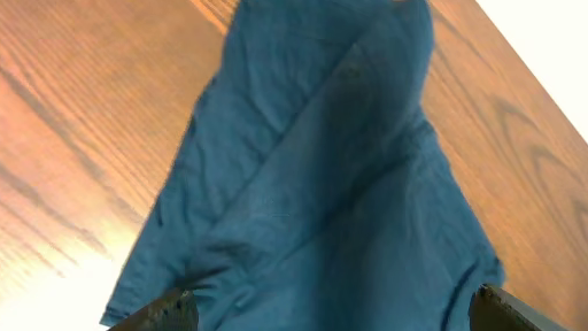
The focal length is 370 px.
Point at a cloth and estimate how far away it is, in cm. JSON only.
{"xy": [312, 225], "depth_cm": 36.4}
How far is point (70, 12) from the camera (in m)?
0.373
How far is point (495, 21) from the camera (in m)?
0.573
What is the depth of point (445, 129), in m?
0.508
